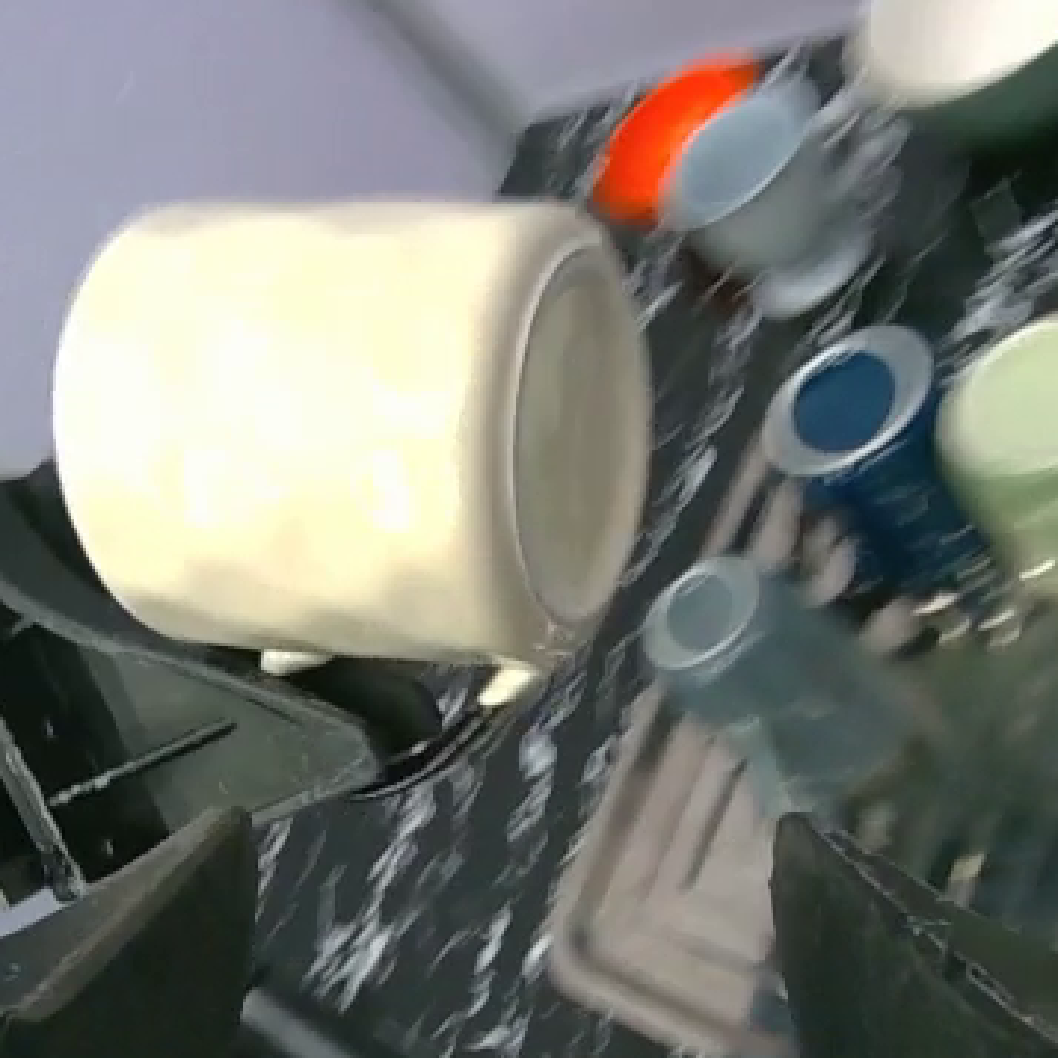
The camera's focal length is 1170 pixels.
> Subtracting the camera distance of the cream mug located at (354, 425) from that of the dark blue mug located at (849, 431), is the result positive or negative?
positive
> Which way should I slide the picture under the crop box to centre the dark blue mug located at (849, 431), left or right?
left
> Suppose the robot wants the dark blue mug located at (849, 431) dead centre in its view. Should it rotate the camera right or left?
right
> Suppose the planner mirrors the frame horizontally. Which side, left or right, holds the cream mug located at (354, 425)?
right
